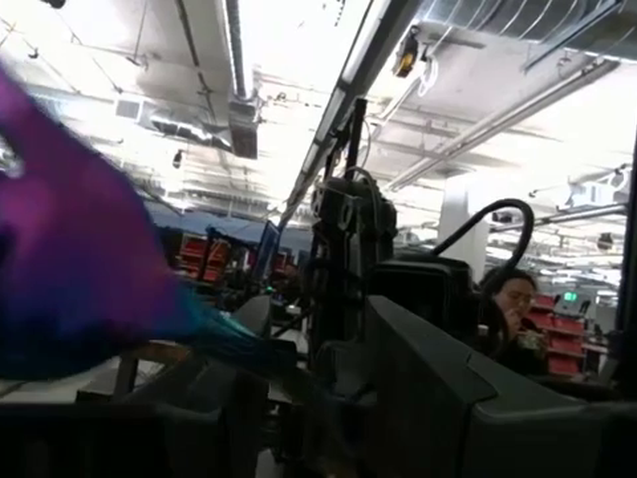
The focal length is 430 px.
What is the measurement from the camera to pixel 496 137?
160.70 inches

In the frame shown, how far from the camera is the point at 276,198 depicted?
5485mm

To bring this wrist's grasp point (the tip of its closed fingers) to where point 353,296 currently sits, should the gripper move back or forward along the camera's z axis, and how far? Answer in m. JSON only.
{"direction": "forward", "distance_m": 0.302}

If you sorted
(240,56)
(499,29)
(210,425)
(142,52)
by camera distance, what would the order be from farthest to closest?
(142,52) > (240,56) > (499,29) > (210,425)

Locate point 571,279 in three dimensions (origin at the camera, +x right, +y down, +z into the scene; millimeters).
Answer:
(2847, 459, 5072)

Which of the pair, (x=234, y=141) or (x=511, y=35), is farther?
(x=234, y=141)

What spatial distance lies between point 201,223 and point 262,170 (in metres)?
1.031

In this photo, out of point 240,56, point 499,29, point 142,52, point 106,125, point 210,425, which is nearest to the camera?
point 210,425

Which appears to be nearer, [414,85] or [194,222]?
[414,85]

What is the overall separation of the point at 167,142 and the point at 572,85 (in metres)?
4.223

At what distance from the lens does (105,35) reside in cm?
368.5

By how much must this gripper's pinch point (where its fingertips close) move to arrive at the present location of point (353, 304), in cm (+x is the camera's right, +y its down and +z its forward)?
(3.1, 4.2, 30.0)

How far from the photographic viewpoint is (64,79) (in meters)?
4.467

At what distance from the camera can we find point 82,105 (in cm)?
476.8

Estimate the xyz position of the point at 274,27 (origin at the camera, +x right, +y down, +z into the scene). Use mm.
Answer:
(-329, -1542, 3113)

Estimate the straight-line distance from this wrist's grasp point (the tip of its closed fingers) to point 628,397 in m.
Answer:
0.570

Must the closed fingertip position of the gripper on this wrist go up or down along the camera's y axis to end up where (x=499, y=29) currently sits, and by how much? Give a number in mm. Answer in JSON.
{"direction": "up", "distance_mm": 1202}

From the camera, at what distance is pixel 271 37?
10.682ft

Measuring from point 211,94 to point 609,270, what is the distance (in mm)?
4735

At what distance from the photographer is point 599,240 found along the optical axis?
4.952 metres

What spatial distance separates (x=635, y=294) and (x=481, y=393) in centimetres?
58.6

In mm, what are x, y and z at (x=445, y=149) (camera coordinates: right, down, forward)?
(1277, -912, 4492)

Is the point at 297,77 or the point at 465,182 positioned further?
the point at 465,182

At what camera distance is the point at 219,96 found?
14.694ft

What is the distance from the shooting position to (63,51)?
3.929 meters

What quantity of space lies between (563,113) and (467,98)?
0.728 metres

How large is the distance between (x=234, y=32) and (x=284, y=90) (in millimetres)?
888
